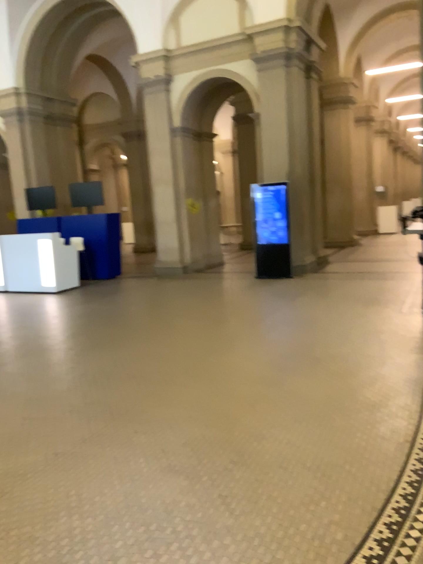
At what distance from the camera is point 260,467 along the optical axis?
2574mm

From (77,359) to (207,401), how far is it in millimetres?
1754

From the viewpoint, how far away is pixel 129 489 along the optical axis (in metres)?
2.45

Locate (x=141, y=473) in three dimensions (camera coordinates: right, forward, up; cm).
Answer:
(-39, 259, -106)

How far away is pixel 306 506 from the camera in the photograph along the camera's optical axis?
222cm

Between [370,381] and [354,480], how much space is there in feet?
4.48

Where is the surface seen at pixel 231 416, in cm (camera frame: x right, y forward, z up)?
(13, 322, -93)

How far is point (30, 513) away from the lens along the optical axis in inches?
91.3

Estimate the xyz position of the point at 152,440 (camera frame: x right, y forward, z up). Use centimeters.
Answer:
(-38, 295, -100)

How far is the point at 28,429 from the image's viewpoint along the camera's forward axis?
10.6ft

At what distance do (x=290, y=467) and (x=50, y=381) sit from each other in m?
2.42

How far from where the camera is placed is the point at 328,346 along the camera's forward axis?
179 inches

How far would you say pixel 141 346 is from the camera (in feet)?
16.3

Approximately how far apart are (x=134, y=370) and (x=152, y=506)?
2026 mm

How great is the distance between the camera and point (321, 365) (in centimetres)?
405

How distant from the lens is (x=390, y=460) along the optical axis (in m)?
2.55
